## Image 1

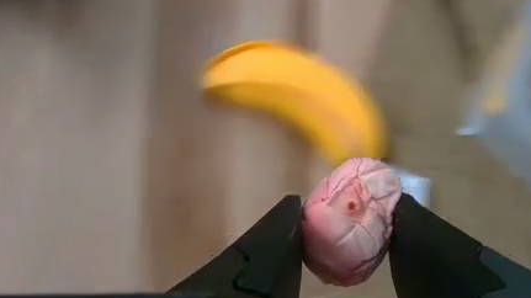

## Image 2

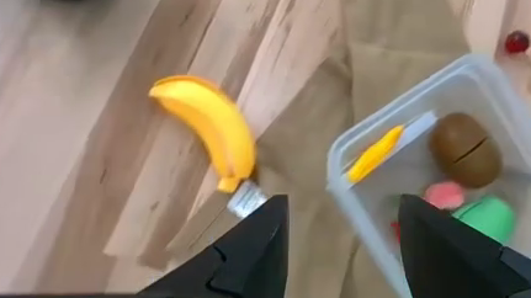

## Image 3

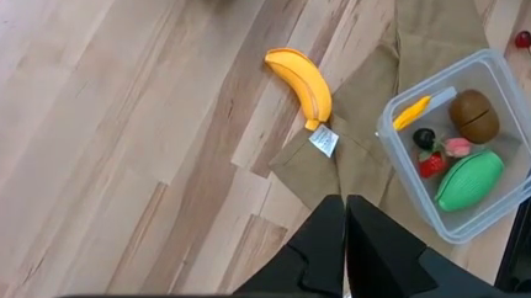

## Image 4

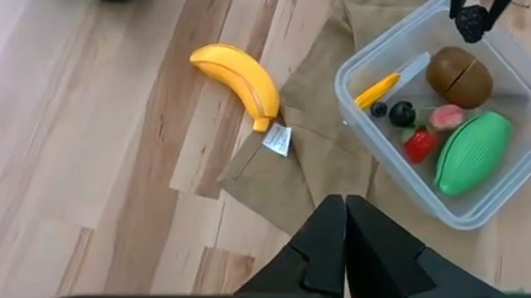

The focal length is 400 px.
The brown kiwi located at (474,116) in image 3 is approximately 48 millimetres in width.
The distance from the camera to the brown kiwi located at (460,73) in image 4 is 375 millimetres.
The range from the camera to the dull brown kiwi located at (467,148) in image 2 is 322 millimetres.
